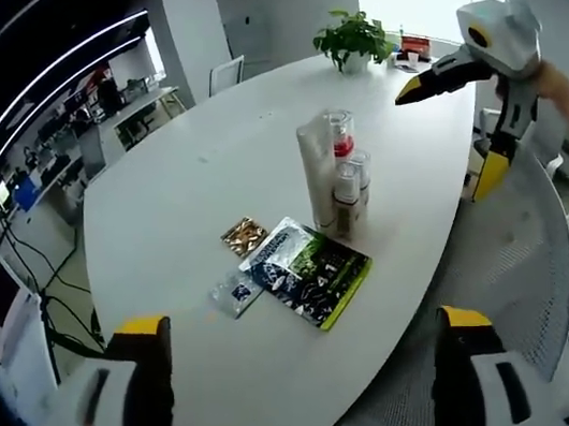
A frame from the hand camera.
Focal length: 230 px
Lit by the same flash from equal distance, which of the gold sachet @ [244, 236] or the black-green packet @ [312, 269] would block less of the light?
the gold sachet
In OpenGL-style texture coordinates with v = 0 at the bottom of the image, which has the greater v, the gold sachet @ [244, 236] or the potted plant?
the potted plant
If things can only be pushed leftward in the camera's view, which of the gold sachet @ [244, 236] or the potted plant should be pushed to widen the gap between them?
the gold sachet
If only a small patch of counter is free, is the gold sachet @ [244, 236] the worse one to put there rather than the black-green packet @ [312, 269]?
no
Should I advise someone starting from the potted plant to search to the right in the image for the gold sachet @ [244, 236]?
no
